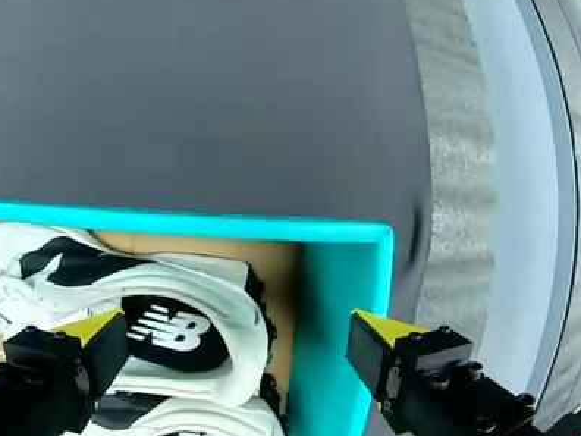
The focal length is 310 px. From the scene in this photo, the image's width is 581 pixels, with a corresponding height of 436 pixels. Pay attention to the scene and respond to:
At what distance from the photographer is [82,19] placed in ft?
0.732

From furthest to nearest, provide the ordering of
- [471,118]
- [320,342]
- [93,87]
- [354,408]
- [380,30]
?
[471,118], [380,30], [93,87], [320,342], [354,408]

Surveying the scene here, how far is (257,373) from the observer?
149mm

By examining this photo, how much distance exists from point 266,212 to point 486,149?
287 millimetres

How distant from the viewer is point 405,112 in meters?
0.298

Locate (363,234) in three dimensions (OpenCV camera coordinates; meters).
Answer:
(0.033, 0.007, 0.136)

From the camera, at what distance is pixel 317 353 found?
0.680 ft

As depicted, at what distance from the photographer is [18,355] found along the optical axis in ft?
0.167

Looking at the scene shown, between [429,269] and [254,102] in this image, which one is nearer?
[254,102]

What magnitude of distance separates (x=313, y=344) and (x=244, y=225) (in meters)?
0.137

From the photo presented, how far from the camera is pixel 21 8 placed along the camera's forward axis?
0.656ft

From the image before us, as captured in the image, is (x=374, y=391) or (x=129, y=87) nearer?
(x=374, y=391)

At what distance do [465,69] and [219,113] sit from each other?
1.041 ft

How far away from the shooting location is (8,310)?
5.45 inches

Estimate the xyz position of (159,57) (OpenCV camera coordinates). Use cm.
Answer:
(-11.9, -15.1, 24.4)

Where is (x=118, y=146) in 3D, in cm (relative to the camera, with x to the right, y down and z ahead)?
(-15.1, -6.3, 23.8)

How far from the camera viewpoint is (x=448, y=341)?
7.7 cm

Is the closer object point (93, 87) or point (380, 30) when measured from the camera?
point (93, 87)

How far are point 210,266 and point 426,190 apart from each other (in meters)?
0.225

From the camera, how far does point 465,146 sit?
1.039 feet

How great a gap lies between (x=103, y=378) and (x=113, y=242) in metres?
0.186

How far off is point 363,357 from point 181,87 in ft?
0.839

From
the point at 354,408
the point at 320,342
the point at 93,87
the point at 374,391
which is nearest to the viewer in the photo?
the point at 374,391
